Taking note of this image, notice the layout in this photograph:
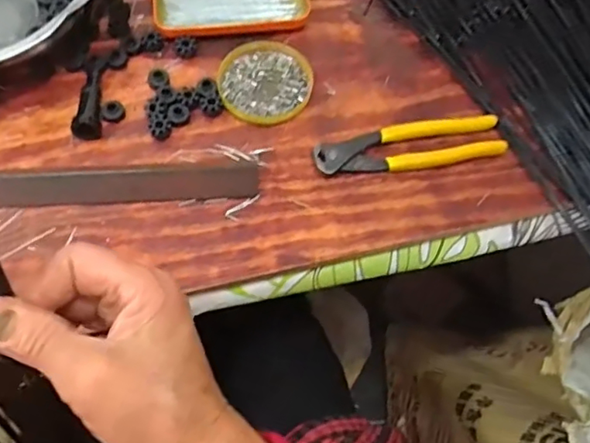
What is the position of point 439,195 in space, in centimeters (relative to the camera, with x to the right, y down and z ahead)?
(12.2, -2.2, 49.5)

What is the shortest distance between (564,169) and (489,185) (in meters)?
0.077

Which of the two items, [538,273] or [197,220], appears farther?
[538,273]

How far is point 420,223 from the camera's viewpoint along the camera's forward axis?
48.2cm

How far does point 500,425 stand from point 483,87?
1.492 ft

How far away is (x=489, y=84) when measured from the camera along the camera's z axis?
21.48 inches

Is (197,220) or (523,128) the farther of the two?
(523,128)

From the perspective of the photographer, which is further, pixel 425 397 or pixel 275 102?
pixel 425 397

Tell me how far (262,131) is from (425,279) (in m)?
0.787

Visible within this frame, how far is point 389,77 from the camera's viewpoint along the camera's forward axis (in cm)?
54.9

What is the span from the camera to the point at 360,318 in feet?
3.881

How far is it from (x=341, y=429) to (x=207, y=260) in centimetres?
22.9

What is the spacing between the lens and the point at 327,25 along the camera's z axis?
56.6 centimetres

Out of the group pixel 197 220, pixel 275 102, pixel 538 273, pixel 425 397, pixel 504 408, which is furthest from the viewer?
pixel 538 273

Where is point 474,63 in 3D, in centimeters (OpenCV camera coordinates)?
(16.9, -14.9, 55.1)

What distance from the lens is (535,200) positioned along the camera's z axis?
0.499 metres

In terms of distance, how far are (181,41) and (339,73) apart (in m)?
0.150

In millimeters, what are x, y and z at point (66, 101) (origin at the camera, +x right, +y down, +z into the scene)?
(-206, -108, 524)

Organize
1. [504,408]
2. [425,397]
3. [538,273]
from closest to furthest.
[504,408], [425,397], [538,273]

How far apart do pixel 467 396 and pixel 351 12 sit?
554 mm

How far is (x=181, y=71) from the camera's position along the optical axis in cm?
53.8

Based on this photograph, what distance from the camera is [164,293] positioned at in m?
0.266

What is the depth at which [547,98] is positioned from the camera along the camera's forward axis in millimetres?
526
